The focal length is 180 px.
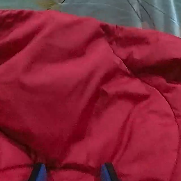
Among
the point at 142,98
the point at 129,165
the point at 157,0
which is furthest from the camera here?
the point at 157,0

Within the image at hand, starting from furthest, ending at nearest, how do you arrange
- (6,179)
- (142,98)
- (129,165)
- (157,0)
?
(157,0) → (142,98) → (129,165) → (6,179)

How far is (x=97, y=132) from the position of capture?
0.392ft

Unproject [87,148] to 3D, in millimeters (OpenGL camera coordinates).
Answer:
(-2, -38, -113)

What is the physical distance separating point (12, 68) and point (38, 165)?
6.4 cm

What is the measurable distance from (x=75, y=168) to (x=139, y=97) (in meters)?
0.074

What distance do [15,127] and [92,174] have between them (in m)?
0.061

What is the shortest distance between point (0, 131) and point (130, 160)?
94 mm

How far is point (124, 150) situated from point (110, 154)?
11 mm

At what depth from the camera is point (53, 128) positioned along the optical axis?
11.0 centimetres

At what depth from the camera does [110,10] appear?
26.1 cm

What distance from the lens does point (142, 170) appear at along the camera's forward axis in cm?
10.6

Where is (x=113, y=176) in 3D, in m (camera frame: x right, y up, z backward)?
(0.014, -0.047, -0.088)

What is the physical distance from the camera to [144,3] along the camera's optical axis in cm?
26.4

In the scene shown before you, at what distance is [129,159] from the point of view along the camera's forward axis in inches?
4.39

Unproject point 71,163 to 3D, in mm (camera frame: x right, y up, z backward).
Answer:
(-13, -48, -109)

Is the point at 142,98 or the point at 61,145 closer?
the point at 61,145

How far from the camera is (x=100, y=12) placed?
0.259 meters

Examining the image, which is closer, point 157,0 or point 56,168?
point 56,168

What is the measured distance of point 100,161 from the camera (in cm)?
11.0

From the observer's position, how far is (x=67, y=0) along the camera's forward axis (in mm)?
236

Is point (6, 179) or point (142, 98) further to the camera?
point (142, 98)
